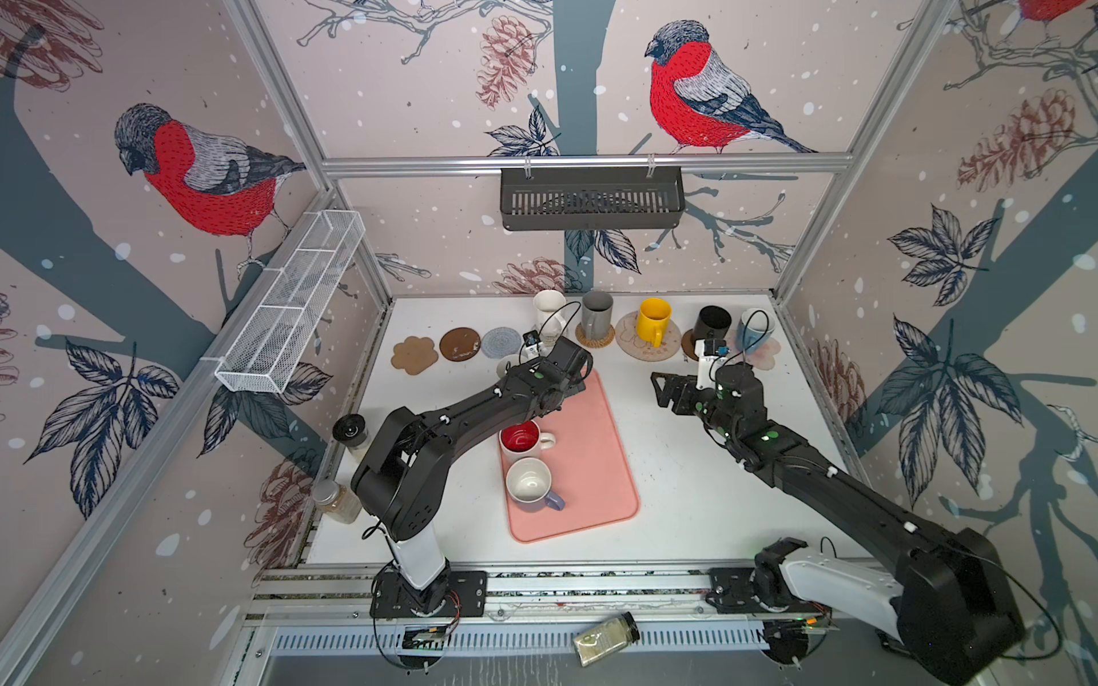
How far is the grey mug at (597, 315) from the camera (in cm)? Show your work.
Opposite edges: (597, 288), (597, 342)
Real span ≈ 14.1 cm
Apparent span = 342 − 288 = 54 px
Focal length ≈ 420 px
Distance from the camera = focal length × real span ÷ apparent span = 420 × 14.1 ÷ 54 = 109.7 cm
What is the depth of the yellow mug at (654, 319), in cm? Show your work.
Opposite edges: (649, 341), (658, 297)
Real span ≈ 12.2 cm
Apparent span = √((658 − 649)² + (341 − 297)²) = 45 px
Distance from the camera = focal length × real span ÷ apparent span = 420 × 12.2 ÷ 45 = 113.9 cm
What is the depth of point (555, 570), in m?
0.779
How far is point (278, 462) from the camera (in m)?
0.831
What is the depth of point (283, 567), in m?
0.823
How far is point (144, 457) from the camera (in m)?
0.537
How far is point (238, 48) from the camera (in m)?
0.747
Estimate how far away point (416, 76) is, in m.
0.822
